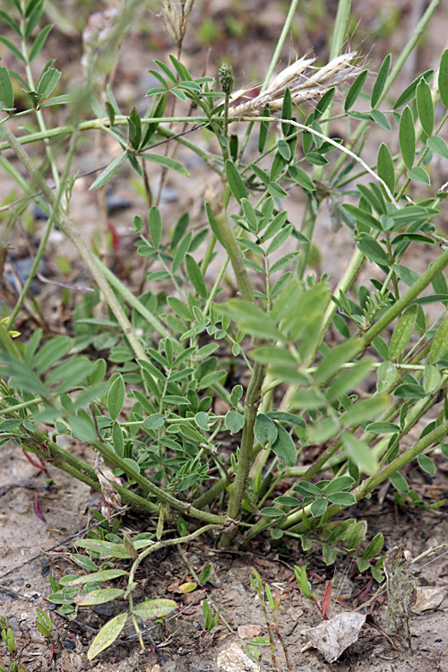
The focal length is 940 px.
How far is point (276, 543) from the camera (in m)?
0.438
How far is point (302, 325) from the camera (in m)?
0.303
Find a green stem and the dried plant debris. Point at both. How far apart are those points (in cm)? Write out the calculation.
Green stem: pixel (245, 448), depth ≈ 37.3 cm
Dried plant debris: pixel (297, 84), depth ≈ 40.1 cm
Offset in the image plane ≈ 15.4 cm
Depth offset = 40.1 - 37.3 = 2.8 cm
Distance = √(offset in the image plane² + depth offset²) = √(15.4² + 2.8²) = 15.7 cm
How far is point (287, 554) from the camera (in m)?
0.435
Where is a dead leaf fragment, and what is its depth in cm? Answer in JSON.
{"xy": [400, 591], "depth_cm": 38.3}
